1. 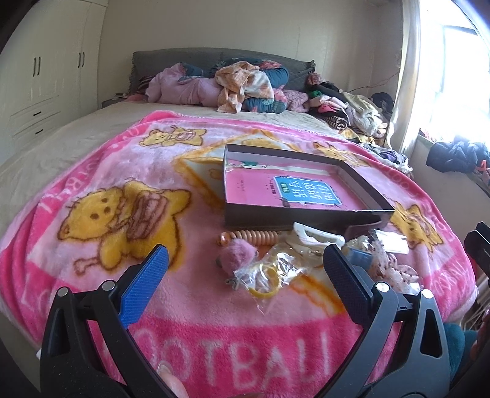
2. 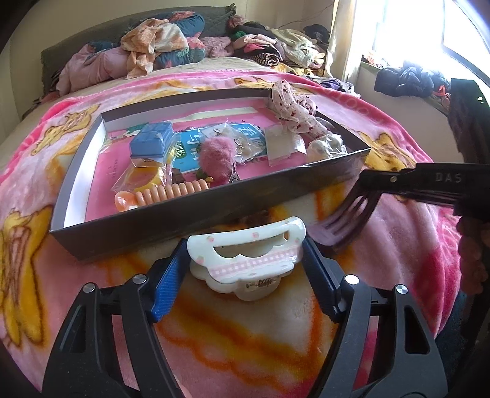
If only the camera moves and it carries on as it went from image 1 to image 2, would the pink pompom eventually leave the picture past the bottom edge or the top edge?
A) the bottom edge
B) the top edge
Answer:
B
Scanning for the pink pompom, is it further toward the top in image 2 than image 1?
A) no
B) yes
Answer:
B
